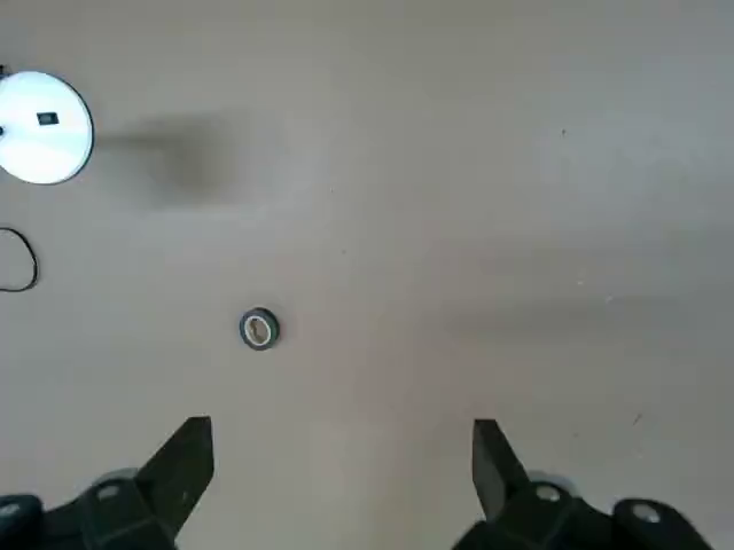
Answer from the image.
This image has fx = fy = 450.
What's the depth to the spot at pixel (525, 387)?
23.7 inches
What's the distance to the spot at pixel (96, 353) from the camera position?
24.6 inches
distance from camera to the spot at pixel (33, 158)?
22.5 inches
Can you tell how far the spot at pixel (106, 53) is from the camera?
22.1 inches
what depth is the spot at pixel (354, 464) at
24.8 inches
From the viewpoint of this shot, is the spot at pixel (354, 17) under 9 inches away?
no
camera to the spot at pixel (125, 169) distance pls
23.0 inches
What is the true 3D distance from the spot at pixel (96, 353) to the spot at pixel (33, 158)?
10.7 inches
